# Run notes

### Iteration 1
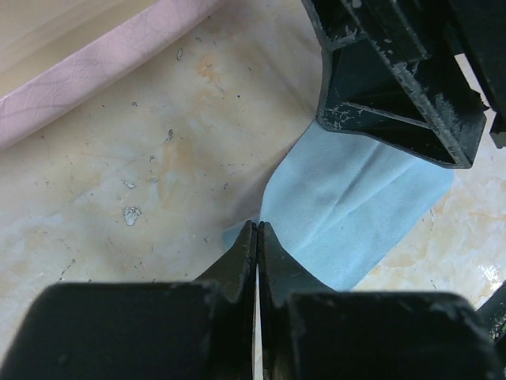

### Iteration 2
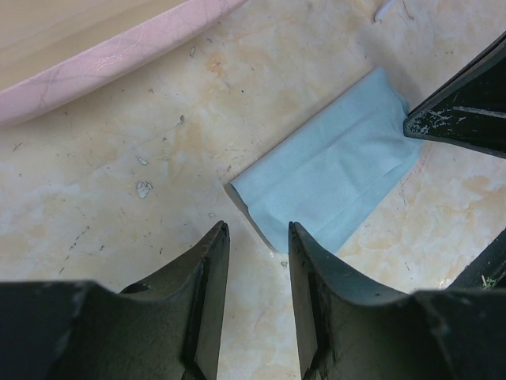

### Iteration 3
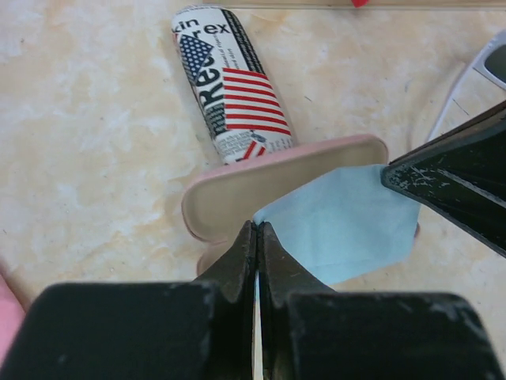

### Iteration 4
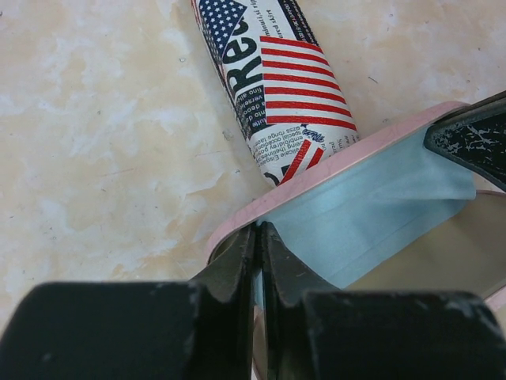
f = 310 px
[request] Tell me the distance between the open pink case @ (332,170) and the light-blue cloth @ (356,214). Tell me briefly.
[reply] It comes to 1.6 in.
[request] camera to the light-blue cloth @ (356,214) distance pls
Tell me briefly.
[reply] Looks like 6.7 in.
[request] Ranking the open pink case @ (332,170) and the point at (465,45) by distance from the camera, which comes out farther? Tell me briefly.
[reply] I'd go with the point at (465,45).
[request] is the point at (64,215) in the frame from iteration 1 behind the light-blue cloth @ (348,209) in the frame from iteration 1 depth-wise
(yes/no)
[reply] No
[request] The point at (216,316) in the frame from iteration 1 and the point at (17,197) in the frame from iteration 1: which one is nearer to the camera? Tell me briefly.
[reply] Closer: the point at (216,316) in the frame from iteration 1
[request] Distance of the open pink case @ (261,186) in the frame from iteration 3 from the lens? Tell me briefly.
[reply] About 8.9 in.
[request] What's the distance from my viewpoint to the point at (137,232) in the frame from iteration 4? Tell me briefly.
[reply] 7.0 in from the camera.
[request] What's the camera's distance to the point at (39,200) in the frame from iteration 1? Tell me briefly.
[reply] Roughly 5.5 in from the viewpoint.
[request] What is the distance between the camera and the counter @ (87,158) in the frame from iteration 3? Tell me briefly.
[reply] Depth: 9.7 in.
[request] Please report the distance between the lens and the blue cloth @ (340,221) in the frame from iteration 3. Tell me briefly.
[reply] I'd say 7.1 in.
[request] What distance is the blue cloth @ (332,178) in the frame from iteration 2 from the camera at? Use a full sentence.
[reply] The blue cloth @ (332,178) in the frame from iteration 2 sits about 7.7 in away.
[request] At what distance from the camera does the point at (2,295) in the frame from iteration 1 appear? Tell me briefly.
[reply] Somewhere near 5.3 in.
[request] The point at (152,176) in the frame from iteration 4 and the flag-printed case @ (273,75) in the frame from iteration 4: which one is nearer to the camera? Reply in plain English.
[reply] The flag-printed case @ (273,75) in the frame from iteration 4, by the look of it.
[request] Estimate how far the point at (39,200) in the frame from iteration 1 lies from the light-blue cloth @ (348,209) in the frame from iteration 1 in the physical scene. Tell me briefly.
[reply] It's about 6.1 in.
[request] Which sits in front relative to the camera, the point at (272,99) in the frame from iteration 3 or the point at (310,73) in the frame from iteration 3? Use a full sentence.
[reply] The point at (272,99) in the frame from iteration 3 is closest.
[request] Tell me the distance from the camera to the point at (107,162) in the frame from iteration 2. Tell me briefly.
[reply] About 6.3 in from the camera.
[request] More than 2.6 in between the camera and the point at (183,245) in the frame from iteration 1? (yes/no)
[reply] Yes
